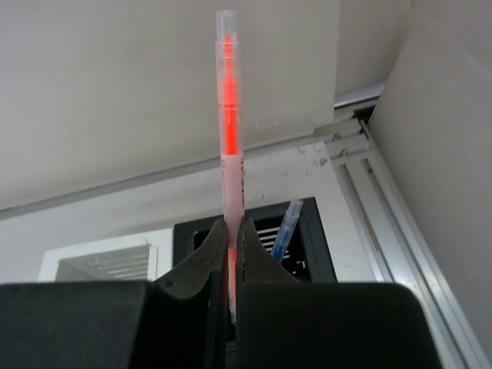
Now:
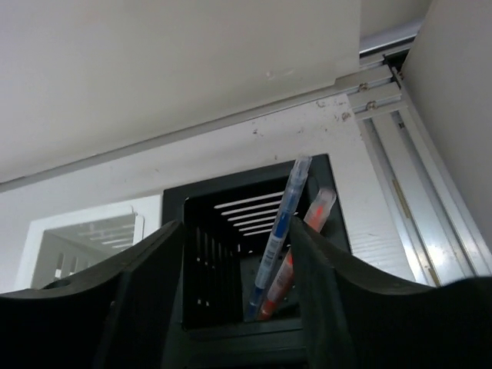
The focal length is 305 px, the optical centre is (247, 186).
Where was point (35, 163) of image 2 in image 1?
[27, 195]
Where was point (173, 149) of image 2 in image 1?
[167, 186]
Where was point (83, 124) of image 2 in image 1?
[82, 160]
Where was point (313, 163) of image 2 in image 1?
[303, 205]
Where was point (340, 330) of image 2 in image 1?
on the gripper
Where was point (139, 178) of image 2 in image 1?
[134, 212]
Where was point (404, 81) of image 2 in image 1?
[371, 132]
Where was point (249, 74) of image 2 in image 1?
[240, 122]
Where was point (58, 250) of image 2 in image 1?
[70, 279]
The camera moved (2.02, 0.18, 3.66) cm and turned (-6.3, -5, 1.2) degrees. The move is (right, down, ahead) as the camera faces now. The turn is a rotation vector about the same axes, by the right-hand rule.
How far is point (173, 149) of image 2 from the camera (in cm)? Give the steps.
In image 1: (167, 186)
Lens distortion: small
With the camera's turn undone = (167, 186) rotated by (6.3, 5, -1.2) degrees = (194, 154)
Parallax in x = 194 - 173 = 21 px
Pixels from centre = 194 - 247 = -53 px
Depth = (focal length * move right - pixels from centre * move ahead) / parallax = (305 * 2.02 - (-53) * 3.66) / 21 = (616.1 - (-193.98)) / 21 = 810.08 / 21 = 38.6 cm
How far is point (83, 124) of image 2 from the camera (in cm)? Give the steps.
In image 1: (82, 160)
Lens distortion: small
With the camera's turn undone = (82, 160) rotated by (6.3, 5, -1.2) degrees = (112, 131)
Parallax in x = 112 - 83 = 29 px
Pixels from centre = 112 - 247 = -135 px
Depth = (focal length * move right - pixels from centre * move ahead) / parallax = (305 * 2.02 - (-135) * 3.66) / 29 = (616.1 - (-494.1)) / 29 = 1110.2 / 29 = 38.3 cm
